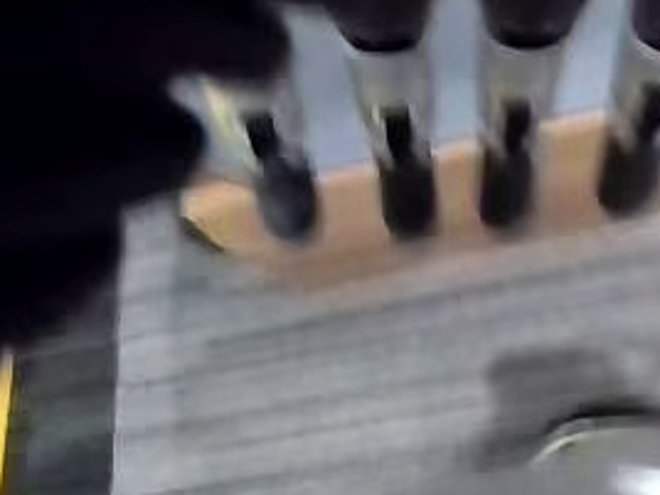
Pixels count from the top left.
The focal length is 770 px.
(1) The spot at pixel (262,318) is less than 200 cm from camera, true?
Solution: yes
(2) The spot at pixel (48,454) or the spot at pixel (158,188), farther from camera?
Solution: the spot at pixel (48,454)
(3) Checking: how far is the spot at pixel (395,13) from my camera right now?
Solution: 10.7 cm
(4) Between the spot at pixel (129,193) and the spot at pixel (503,272), which is at greater depth?
Solution: the spot at pixel (503,272)
(5) From this vantage point, how far off is the spot at pixel (205,454)?
Solution: 71.6 cm
